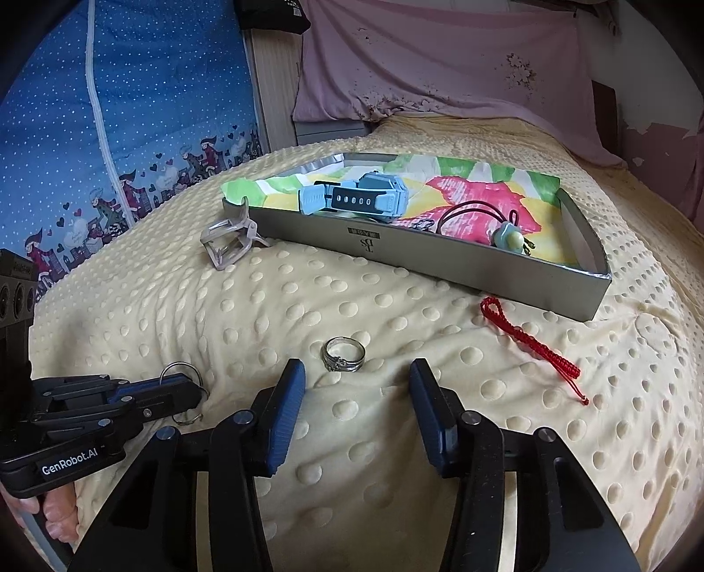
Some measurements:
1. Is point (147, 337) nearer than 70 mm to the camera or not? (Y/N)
N
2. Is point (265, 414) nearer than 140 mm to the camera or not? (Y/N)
Y
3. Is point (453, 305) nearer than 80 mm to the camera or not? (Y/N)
N
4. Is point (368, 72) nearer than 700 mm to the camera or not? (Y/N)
N
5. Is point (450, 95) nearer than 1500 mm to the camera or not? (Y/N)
Y
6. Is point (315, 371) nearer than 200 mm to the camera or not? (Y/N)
Y
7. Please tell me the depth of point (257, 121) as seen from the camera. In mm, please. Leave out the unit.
1038
